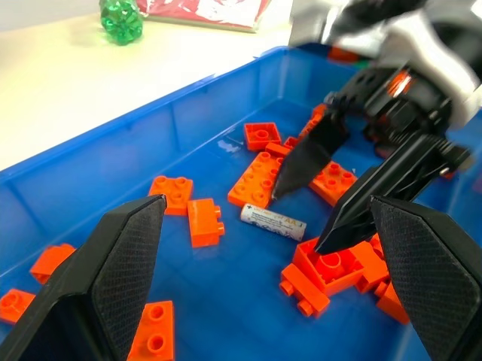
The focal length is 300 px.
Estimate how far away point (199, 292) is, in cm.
17.5
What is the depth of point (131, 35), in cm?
45.2
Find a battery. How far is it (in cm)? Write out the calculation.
Position in the image: (273, 221)
Edge pixels: (241, 210), (304, 232)
Size in pixels = sqrt((304 - 241)^2 + (232 - 210)^2) = 67 px
True size ≈ 4.5 cm
Depth = focal length * true size / size in pixels = 300 * 4.5 / 67 = 20.1 cm
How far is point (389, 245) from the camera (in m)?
0.089
